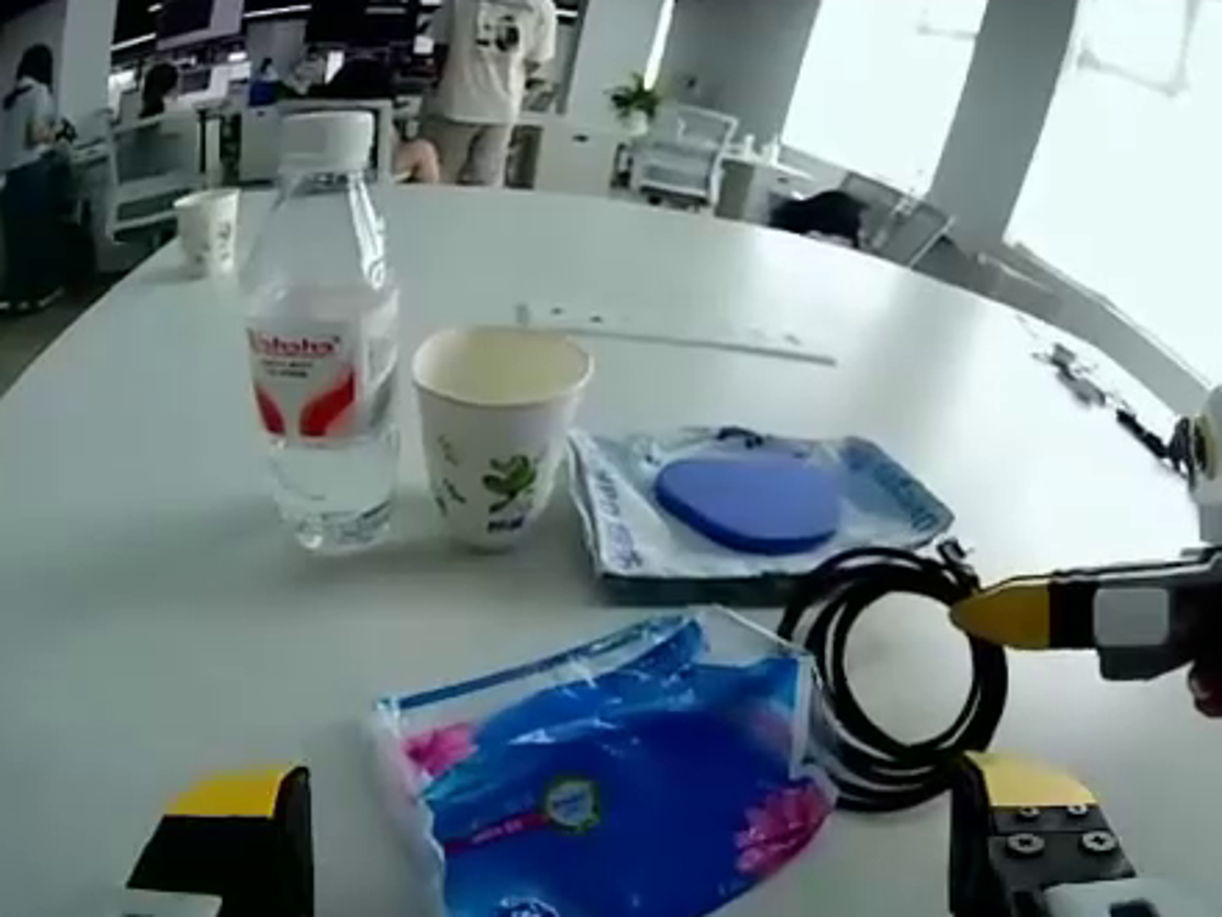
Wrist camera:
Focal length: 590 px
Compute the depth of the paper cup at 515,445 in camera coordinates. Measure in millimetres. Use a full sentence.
The paper cup at 515,445 is at a depth of 215 mm.

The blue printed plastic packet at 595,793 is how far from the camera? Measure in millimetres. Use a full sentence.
The distance between the lens and the blue printed plastic packet at 595,793 is 159 mm.

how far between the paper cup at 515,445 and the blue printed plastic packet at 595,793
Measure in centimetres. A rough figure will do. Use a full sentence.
Measured point to point, the paper cup at 515,445 and the blue printed plastic packet at 595,793 are 12 cm apart.

